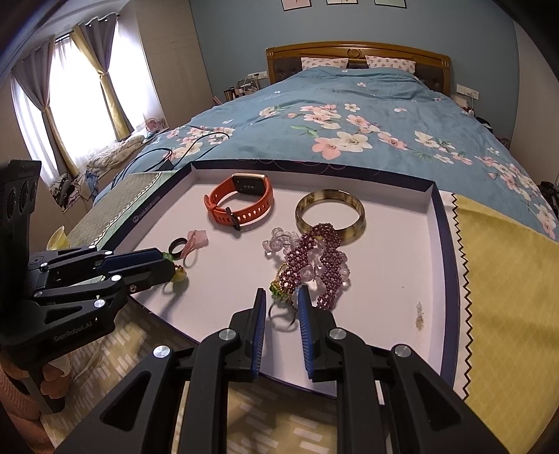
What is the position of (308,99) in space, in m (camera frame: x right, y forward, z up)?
(0.107, 0.693, 0.553)

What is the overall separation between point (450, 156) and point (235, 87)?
254.7 centimetres

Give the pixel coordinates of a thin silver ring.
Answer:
(282,316)

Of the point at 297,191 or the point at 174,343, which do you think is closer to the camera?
the point at 174,343

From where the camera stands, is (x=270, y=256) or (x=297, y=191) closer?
(x=270, y=256)

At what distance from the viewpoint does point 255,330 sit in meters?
0.084

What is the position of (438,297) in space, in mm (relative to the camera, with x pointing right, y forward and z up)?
(108, 114, -38)

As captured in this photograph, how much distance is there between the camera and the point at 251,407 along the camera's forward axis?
0.096 m

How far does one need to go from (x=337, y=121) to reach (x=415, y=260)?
0.522m

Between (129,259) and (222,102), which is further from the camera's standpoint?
(222,102)

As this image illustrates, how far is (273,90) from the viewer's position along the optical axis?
121.9cm

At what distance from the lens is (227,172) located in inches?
9.84

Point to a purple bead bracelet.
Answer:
[331, 265]

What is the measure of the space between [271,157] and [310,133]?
0.387 ft

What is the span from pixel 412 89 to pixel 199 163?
5.241ft

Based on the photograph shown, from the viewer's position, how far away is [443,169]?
35.3 centimetres

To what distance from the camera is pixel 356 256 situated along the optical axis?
0.510ft

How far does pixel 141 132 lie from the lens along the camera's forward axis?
1.850m

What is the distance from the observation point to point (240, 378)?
0.066 meters
